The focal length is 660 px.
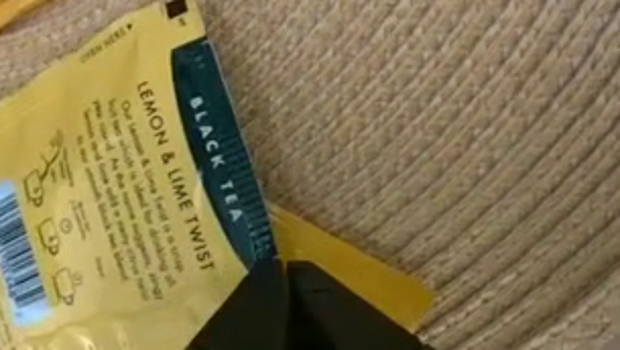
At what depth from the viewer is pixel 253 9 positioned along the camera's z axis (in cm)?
12.9

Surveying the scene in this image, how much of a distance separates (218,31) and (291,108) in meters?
0.02

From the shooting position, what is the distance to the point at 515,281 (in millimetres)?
121

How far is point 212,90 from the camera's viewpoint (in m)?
0.12

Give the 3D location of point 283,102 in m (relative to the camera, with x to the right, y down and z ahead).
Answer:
(-0.006, -0.014, 0.129)

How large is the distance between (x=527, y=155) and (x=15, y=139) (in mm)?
104

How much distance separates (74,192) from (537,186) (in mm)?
89

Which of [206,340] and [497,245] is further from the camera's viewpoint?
[497,245]

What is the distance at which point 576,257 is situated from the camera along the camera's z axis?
11.8 centimetres

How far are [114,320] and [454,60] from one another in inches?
3.29

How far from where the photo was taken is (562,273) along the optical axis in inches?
4.68

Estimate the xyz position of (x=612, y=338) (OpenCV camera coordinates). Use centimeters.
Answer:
(5.1, 2.8, 11.8)

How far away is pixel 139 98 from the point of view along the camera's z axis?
12.6cm

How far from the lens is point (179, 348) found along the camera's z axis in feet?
0.42

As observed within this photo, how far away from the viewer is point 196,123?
4.87 inches

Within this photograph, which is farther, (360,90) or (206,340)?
(360,90)

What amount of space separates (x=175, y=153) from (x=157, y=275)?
0.081ft

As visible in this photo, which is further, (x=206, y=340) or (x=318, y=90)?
(x=318, y=90)

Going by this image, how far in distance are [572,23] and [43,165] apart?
4.11 inches

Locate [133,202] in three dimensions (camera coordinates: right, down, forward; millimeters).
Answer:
(-35, 5, 129)

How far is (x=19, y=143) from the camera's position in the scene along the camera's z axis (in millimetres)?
138
